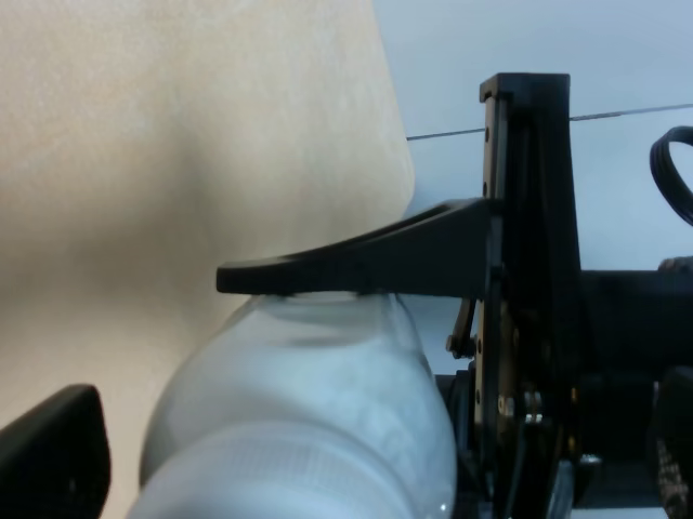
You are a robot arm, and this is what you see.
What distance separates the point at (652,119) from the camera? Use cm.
36.6cm
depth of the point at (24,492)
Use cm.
8.2cm
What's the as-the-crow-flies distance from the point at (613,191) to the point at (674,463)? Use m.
0.317m
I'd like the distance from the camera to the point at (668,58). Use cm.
35.7cm
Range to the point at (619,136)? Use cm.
37.2cm
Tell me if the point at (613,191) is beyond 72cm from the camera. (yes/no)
No
